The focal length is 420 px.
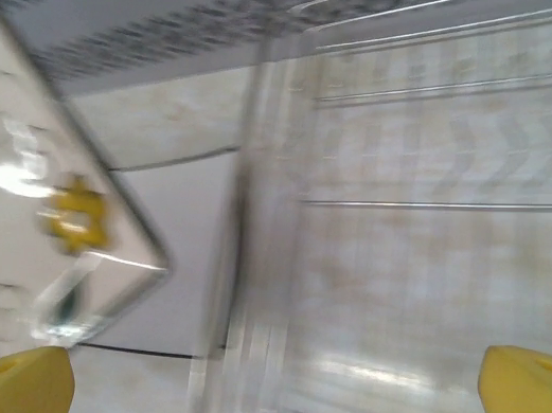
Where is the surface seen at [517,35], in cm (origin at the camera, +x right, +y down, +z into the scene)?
(21.6, -15.3, 37.1)

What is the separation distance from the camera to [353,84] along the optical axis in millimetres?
437

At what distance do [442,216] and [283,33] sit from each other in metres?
0.25

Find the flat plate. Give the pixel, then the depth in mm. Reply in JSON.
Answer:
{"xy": [120, 239], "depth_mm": 231}

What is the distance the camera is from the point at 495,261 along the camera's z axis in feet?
1.09

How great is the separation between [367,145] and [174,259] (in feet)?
0.83

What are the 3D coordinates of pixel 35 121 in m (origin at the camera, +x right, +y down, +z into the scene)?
(-0.141, -0.050, 0.242)

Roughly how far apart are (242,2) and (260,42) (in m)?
0.06

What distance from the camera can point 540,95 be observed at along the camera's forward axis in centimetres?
34.9

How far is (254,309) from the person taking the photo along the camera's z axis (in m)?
0.42

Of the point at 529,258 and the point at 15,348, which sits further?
the point at 529,258

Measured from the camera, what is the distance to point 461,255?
0.34m

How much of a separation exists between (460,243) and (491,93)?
137 millimetres

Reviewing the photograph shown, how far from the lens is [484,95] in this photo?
37.1 cm

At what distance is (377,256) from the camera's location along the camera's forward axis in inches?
14.80

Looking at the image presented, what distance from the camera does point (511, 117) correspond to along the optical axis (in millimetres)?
356

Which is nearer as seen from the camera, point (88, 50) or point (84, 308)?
point (84, 308)
